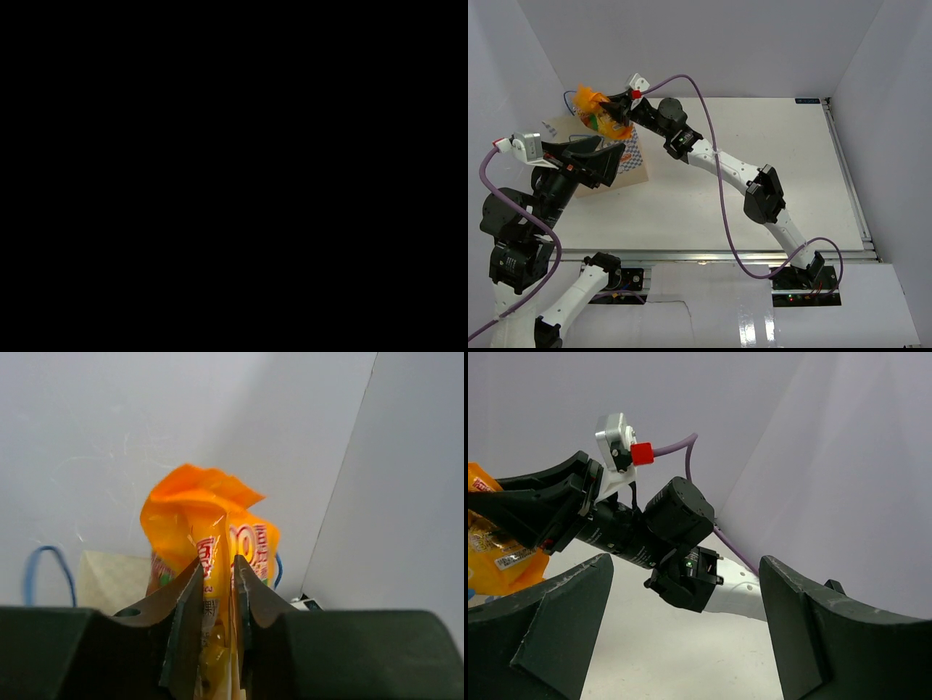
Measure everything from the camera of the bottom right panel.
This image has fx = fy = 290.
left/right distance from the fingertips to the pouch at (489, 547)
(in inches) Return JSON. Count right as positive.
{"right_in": -7.8}

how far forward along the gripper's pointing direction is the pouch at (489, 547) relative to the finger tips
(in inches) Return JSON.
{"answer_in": 3.1}

